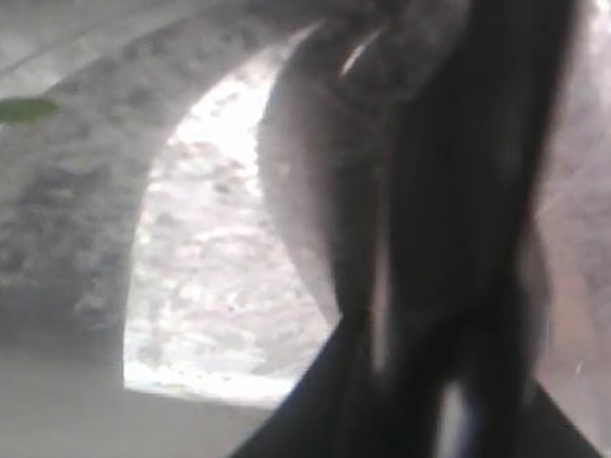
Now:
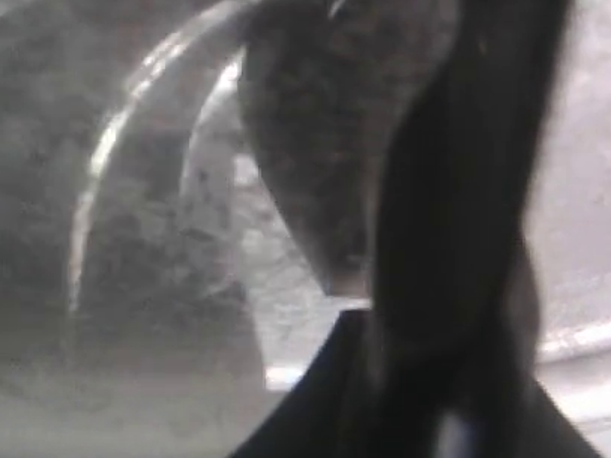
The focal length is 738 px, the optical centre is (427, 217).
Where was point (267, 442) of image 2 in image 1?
on the gripper
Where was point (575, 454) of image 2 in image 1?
on the gripper
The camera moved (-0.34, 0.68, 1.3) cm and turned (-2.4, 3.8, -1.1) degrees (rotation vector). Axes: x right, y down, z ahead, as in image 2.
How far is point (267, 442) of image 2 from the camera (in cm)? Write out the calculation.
Match in image 1: it moves with the camera, so can't triangulate
Depth by eye ≈ 8.1 cm
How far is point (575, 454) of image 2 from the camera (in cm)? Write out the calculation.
Match in image 1: it moves with the camera, so can't triangulate
Depth by eye ≈ 7.9 cm
